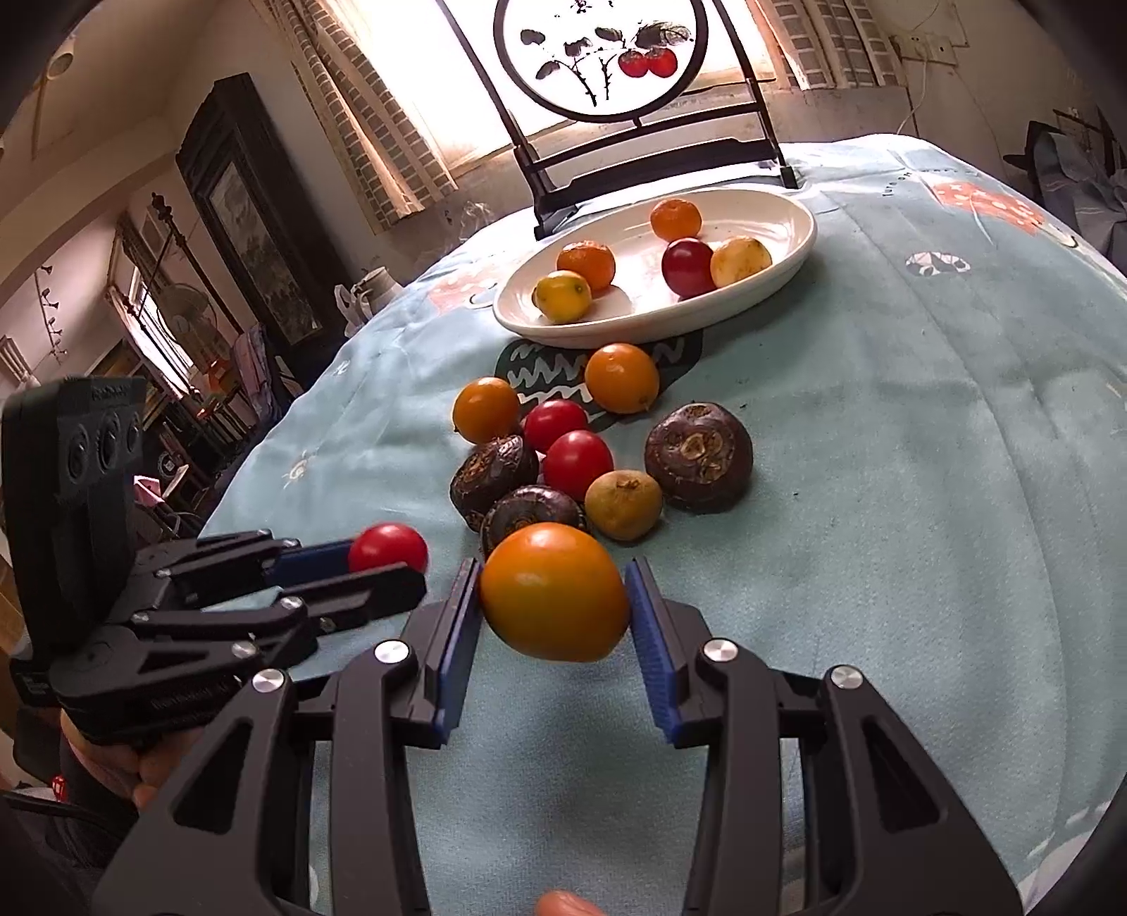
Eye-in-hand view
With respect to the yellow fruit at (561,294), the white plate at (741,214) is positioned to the right in the frame.
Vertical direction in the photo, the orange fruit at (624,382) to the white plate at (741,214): up.
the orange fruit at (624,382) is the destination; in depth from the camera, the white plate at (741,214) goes closer
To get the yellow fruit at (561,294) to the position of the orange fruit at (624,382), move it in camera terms 2.9 centimetres right, 7.6 centimetres down and 7.8 centimetres back.
